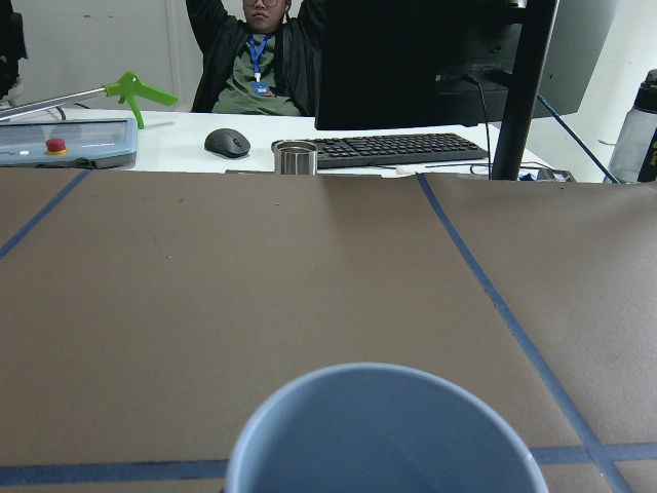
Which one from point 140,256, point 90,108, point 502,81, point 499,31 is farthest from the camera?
point 90,108

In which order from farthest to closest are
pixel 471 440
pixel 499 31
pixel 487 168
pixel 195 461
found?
pixel 487 168, pixel 499 31, pixel 195 461, pixel 471 440

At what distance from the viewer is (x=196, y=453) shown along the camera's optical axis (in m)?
0.239

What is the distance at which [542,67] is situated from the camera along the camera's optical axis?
2.075 ft

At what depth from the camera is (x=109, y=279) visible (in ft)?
1.207

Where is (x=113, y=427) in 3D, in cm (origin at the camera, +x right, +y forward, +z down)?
(-11.3, 24.9, 9.6)

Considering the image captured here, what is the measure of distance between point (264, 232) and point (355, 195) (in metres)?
0.136

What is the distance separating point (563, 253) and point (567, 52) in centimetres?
47.9

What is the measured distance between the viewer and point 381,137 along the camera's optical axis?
105.3cm

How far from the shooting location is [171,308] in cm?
34.0

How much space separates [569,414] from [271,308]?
20.2 cm

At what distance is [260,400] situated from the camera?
10.68 inches

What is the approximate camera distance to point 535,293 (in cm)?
38.8

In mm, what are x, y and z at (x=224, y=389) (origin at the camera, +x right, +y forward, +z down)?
(-61, 277, 84)

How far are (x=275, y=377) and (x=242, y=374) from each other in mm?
20

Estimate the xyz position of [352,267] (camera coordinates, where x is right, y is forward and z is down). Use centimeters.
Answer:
(1.9, 40.4, 1.9)

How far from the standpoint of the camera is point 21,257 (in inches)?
15.29

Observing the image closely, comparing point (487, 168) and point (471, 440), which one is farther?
point (487, 168)

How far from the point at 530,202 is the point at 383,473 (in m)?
0.453

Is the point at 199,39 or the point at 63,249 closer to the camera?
the point at 63,249

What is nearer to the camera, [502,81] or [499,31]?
[499,31]

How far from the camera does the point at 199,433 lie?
24.9cm

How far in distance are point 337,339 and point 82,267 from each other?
21.6cm
